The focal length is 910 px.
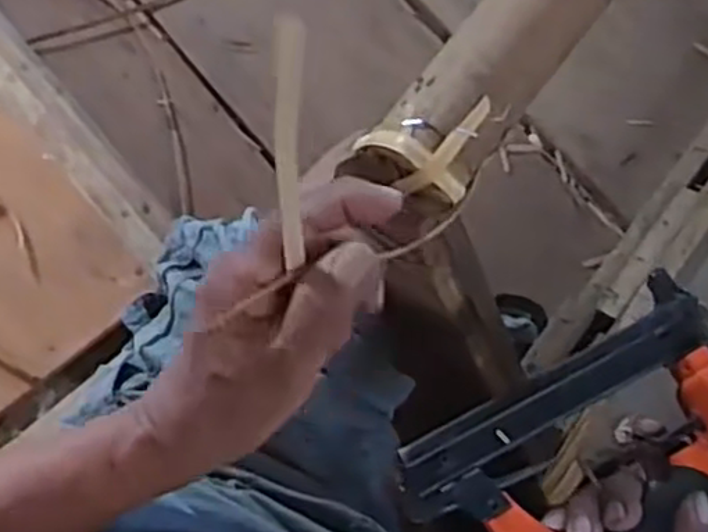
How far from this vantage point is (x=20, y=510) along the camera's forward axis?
1.200ft

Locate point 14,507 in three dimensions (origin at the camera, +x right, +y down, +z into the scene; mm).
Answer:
(-135, 96, 365)

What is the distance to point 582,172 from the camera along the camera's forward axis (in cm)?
111.1

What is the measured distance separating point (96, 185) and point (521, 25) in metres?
0.49

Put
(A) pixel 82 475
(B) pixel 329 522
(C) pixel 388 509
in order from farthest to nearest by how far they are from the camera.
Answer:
(C) pixel 388 509 → (B) pixel 329 522 → (A) pixel 82 475

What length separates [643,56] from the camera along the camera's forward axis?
111.7cm

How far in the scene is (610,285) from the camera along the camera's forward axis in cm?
91.5

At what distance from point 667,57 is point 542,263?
0.32m

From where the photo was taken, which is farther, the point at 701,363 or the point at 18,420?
the point at 18,420

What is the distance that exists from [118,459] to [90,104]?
83.1cm

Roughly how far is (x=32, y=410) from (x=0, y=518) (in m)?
0.34

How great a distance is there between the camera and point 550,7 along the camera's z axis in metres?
0.41

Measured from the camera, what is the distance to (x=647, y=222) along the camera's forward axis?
941 millimetres

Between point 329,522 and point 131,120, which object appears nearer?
point 329,522

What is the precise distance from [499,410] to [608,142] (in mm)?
709

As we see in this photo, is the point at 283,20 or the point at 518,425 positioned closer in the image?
the point at 518,425

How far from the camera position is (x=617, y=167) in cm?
111.4

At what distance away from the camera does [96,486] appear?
369mm

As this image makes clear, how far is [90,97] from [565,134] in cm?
58.0

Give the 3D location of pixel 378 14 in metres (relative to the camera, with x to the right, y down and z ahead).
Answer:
(0.031, -0.303, 1.114)

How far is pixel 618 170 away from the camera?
111.4cm

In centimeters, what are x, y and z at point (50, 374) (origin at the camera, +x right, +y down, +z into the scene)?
(-22.7, 8.2, 69.5)

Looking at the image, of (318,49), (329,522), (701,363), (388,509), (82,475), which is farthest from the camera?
(318,49)
